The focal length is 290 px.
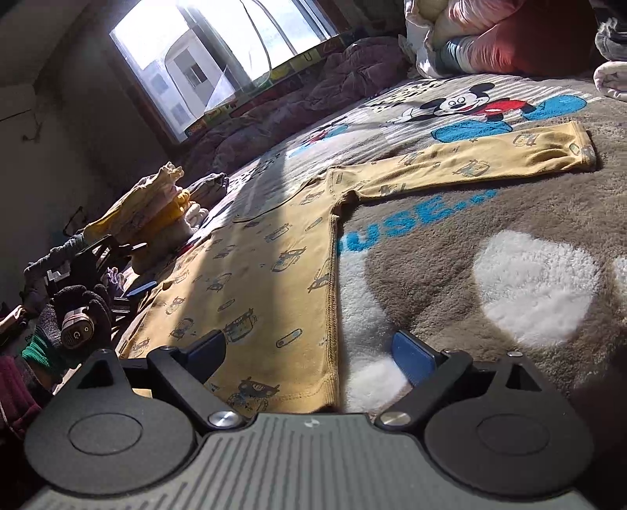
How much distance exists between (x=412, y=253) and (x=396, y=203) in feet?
0.23

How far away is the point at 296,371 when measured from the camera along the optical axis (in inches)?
5.97

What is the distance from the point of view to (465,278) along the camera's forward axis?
0.458 ft

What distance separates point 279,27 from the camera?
1.37 metres

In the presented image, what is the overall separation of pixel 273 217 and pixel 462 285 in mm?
282

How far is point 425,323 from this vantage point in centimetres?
13.6

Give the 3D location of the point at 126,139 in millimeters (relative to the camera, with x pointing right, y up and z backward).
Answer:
(-1420, 976, -1799)

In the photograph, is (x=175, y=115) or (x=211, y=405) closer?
(x=211, y=405)

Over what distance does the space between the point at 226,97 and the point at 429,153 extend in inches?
71.69

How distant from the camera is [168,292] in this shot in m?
0.37

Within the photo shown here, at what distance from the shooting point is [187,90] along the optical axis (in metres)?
1.64

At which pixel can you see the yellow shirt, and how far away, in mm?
(274, 250), 287 mm

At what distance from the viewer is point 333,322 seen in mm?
164

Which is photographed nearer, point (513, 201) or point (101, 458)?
point (101, 458)

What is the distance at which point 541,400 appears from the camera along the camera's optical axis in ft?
0.16

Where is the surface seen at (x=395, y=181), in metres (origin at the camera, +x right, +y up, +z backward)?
(0.082, 0.080, -0.265)

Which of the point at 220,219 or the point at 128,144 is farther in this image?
the point at 128,144

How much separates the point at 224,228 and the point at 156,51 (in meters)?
2.04

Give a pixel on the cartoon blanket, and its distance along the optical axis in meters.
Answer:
[509,235], 0.140 meters
